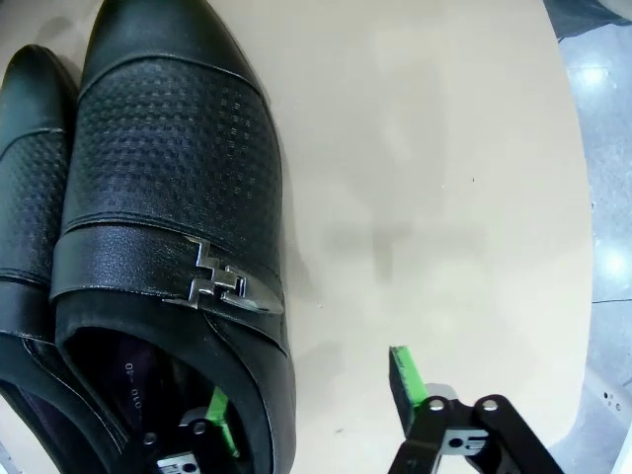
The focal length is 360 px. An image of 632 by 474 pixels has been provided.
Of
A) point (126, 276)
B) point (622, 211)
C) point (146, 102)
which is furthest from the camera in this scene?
point (622, 211)

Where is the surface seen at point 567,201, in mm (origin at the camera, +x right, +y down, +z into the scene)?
(146, -25, 171)

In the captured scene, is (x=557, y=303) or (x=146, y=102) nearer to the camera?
(x=146, y=102)

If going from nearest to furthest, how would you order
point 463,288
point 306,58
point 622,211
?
point 306,58, point 463,288, point 622,211

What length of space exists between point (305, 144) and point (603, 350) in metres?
1.64

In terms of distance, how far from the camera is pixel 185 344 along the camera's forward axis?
3.79 inches

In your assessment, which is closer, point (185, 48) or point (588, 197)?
point (185, 48)

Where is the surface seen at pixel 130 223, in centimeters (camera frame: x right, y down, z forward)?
(-5.9, -0.7, 10.4)

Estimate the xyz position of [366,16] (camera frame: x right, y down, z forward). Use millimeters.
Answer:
(26, -116, 155)

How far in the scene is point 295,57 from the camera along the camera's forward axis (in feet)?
0.53

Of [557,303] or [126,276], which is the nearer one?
[126,276]

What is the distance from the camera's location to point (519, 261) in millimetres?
180

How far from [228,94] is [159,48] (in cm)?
3.7

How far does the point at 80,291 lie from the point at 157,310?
0.03 metres

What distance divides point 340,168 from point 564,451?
6.220 ft

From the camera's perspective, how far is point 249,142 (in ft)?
0.45

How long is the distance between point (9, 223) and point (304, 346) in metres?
0.17

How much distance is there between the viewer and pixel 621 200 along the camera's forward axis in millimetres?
1002

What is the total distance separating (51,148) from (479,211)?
0.22 m

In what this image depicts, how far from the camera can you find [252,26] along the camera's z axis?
0.520ft

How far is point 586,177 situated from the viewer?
16.7 cm

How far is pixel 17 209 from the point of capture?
0.398 ft

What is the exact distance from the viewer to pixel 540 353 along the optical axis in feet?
0.63
